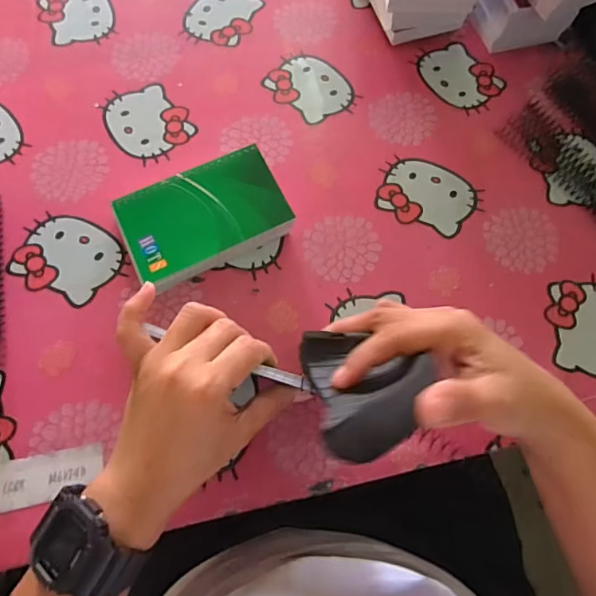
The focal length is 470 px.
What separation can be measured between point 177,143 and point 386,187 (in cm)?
20.1

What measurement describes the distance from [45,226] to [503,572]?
0.499 metres

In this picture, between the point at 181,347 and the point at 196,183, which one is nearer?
the point at 181,347

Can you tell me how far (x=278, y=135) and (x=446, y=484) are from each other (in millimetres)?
366

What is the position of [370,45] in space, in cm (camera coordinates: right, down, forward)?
(7.6, -27.0, 46.6)

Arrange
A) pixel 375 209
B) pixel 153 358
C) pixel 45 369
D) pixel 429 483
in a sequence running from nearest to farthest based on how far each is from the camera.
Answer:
pixel 153 358 → pixel 45 369 → pixel 375 209 → pixel 429 483

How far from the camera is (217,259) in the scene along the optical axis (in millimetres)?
394

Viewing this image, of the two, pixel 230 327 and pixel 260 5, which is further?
pixel 260 5

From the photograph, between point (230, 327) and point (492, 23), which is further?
point (492, 23)

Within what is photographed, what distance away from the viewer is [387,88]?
1.487 feet

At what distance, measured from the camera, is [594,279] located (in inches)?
16.31

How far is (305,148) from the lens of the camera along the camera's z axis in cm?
43.1

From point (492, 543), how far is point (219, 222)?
1.229ft

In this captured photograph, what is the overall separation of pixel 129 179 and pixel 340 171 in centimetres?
19.4

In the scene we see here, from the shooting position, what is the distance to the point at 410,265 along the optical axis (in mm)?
410

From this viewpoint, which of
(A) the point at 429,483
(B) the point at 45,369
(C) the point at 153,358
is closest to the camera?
(C) the point at 153,358

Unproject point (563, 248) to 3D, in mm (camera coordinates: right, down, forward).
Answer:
(237, -48, 421)

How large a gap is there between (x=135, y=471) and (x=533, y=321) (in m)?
0.323

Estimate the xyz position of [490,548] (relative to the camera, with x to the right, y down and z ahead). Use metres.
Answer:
(0.170, 0.217, 0.451)

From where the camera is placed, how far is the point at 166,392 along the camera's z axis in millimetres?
267

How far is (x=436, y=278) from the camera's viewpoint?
0.408m

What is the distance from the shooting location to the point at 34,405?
359 mm

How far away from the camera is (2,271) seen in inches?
14.97
